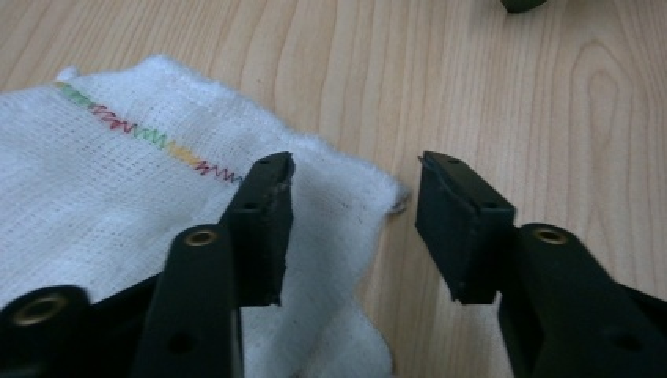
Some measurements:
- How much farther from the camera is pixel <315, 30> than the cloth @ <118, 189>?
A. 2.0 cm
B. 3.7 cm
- A
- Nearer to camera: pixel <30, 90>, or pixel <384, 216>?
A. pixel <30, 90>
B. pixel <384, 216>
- B
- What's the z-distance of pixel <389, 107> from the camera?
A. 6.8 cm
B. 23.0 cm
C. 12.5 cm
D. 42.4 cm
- C
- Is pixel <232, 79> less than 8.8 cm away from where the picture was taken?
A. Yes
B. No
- B
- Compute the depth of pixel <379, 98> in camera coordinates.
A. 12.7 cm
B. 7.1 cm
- A
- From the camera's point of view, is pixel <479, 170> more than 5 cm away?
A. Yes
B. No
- A
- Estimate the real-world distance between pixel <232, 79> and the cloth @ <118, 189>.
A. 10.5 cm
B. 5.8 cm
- B
